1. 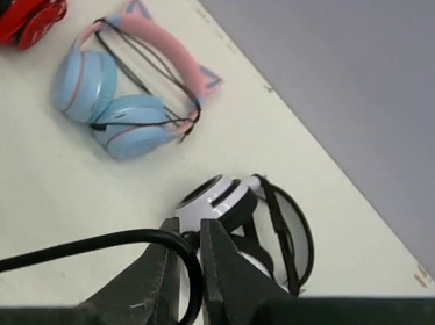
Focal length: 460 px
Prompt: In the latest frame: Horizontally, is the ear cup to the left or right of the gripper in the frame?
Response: left

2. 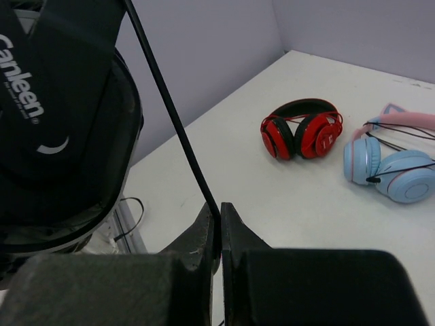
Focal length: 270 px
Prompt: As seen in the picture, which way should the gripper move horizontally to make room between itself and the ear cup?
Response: left

